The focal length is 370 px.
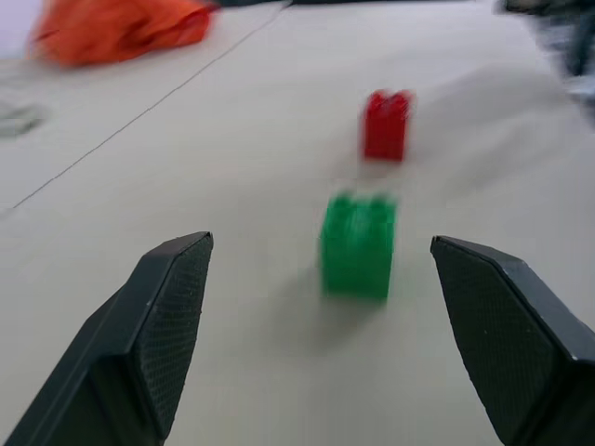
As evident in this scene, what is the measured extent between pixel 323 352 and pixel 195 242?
9.0 cm

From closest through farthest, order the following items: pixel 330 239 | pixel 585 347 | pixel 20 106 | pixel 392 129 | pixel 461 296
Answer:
1. pixel 585 347
2. pixel 461 296
3. pixel 330 239
4. pixel 392 129
5. pixel 20 106

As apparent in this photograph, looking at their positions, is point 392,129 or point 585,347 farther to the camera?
point 392,129

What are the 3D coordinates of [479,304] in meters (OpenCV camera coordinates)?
(0.039, 0.017, 0.077)

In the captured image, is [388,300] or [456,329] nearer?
[456,329]

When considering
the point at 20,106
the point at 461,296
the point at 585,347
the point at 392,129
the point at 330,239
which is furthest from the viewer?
the point at 20,106

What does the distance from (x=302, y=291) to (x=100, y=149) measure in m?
0.280

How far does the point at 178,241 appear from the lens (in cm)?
8.9

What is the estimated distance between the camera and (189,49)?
1.951ft

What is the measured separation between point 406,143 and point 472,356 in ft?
0.767

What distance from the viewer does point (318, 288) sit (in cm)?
18.3

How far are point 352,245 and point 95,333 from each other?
11.7cm

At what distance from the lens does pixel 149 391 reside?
0.061 m

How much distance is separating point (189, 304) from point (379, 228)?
10.3cm

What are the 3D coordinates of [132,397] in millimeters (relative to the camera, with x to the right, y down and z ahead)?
(-27, 29, 60)

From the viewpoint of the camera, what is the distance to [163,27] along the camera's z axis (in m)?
0.543

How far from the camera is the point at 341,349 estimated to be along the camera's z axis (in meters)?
0.154

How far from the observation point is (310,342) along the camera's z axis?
0.523 feet

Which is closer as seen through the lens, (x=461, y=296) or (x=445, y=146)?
(x=461, y=296)

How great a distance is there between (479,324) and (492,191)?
0.182 meters

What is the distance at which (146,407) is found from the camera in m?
0.062

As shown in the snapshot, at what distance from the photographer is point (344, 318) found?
168mm

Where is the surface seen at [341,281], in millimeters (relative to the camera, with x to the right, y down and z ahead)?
(21, 27, 175)
